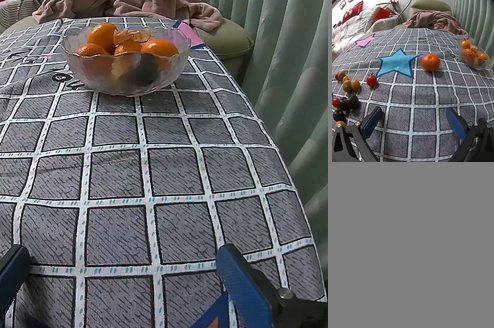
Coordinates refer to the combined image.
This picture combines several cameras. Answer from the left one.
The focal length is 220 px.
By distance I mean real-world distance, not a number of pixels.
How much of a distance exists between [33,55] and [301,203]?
37.2cm

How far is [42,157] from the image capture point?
0.464ft

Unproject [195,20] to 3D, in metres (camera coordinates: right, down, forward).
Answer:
(0.143, -0.537, 0.698)

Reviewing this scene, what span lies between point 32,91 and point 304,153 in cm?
64.4

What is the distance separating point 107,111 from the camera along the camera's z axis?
0.600 ft

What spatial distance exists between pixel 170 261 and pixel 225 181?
68mm

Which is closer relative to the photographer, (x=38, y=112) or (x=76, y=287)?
(x=76, y=287)

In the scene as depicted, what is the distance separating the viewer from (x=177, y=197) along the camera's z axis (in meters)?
0.14

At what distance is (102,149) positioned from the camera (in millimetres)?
153

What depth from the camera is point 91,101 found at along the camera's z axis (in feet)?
0.62

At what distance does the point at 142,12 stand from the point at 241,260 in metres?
0.81

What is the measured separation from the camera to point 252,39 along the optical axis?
728 mm

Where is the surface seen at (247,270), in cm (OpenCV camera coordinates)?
(3.8, 4.4, 8.4)

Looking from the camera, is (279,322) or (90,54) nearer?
(279,322)

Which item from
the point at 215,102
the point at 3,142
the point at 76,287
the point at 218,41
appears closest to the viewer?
the point at 76,287

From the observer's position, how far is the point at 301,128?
1.842 feet

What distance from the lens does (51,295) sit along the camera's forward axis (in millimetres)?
85
